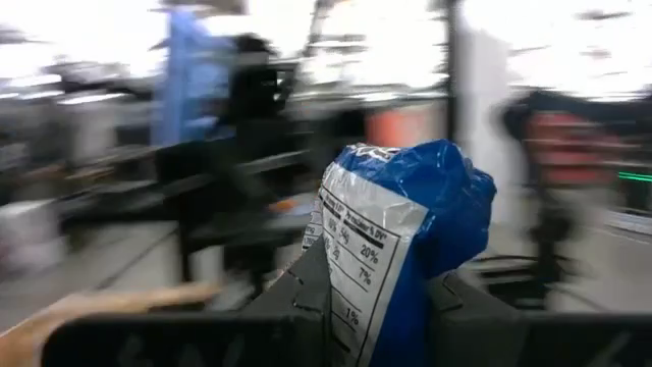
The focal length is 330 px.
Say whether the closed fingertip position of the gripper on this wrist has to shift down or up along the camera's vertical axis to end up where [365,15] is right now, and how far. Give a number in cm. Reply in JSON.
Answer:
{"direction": "up", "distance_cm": 161.4}

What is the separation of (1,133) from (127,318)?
4173 millimetres

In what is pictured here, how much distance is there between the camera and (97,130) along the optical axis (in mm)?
3022

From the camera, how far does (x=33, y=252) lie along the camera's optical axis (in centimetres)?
300.2

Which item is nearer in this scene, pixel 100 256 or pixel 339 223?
pixel 339 223

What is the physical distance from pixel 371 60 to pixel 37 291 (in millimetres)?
3496

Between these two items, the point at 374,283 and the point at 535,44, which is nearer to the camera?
the point at 374,283

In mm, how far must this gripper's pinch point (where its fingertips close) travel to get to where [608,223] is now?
3364

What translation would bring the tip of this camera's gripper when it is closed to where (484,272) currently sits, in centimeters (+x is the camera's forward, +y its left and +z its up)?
(60.2, -32.7, -16.7)

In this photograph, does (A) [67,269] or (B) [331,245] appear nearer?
(B) [331,245]

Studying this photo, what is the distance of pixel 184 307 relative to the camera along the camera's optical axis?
594 mm

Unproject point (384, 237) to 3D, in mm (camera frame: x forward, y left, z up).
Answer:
(70, -12, -11)

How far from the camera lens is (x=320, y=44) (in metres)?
3.069

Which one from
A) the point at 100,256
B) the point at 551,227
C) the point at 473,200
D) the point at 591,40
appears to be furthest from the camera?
the point at 100,256

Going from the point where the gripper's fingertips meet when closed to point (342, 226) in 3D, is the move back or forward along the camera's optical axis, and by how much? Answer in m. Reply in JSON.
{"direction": "back", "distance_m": 0.030}

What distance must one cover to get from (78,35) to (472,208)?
3910 mm

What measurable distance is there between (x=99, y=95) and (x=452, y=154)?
3702 millimetres

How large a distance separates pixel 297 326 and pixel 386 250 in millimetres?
38

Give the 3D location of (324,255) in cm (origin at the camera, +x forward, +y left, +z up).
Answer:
(8.3, 0.1, -1.7)

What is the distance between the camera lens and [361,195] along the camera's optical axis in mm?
78

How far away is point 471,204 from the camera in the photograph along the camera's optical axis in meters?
0.069

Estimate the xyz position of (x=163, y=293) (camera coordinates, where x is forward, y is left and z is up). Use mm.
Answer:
(655, 330, -212)

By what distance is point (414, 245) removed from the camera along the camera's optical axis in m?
0.066

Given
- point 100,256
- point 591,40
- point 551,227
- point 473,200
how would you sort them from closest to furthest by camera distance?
point 473,200, point 551,227, point 591,40, point 100,256

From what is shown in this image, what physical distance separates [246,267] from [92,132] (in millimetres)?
3245

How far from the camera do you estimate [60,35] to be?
2.921 m

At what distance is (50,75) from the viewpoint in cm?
295.6
